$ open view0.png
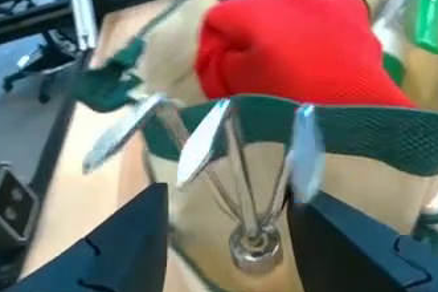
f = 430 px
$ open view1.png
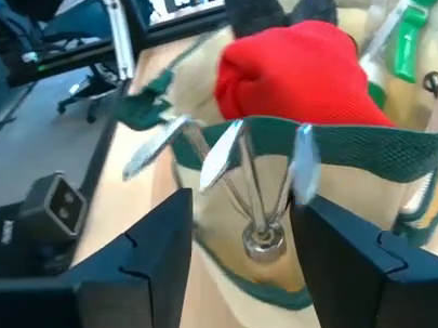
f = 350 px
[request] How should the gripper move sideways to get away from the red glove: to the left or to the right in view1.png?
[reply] left
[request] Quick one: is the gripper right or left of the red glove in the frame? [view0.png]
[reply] left
